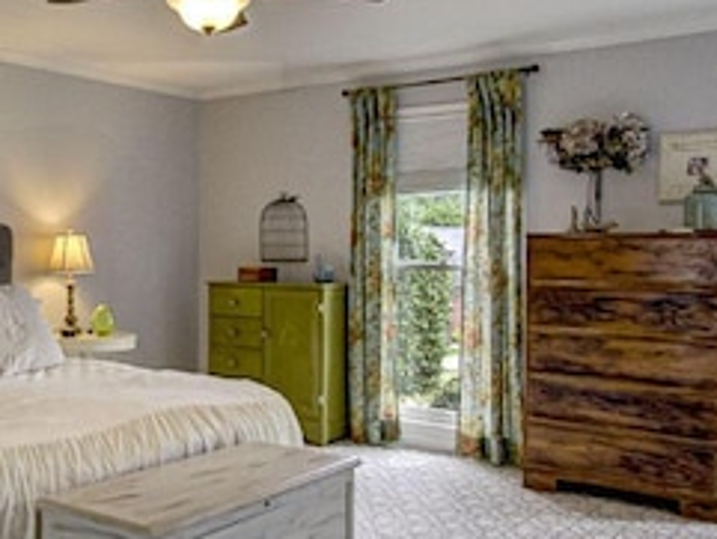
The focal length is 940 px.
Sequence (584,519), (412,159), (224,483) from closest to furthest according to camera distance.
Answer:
1. (224,483)
2. (584,519)
3. (412,159)

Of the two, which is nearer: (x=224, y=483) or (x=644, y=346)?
(x=224, y=483)

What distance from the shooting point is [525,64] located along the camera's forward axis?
19.8 feet

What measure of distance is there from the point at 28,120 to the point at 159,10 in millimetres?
1462

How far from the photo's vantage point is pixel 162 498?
2.76 metres

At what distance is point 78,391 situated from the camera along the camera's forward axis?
380 centimetres

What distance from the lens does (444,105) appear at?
631cm

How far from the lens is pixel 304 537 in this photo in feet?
10.6

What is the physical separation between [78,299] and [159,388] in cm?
229

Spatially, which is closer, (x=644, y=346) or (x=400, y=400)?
(x=644, y=346)

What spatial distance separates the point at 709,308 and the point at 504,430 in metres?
1.49

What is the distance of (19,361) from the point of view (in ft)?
14.1

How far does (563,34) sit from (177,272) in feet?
9.99

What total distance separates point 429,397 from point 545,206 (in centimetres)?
148

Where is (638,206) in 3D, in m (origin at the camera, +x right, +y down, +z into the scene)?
(1.51, -0.34, 5.72)

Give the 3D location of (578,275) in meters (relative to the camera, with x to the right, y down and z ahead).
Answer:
(1.12, 0.04, 5.35)

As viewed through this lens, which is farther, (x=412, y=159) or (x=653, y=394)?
(x=412, y=159)

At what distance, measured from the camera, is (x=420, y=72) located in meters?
6.34

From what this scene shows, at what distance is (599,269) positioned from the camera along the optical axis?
17.4 ft

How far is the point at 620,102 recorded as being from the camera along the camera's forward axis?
5.76 m

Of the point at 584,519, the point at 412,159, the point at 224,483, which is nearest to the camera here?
the point at 224,483

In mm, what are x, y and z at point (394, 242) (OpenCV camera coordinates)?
(197, -168, 6397)

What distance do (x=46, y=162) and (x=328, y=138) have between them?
199 centimetres
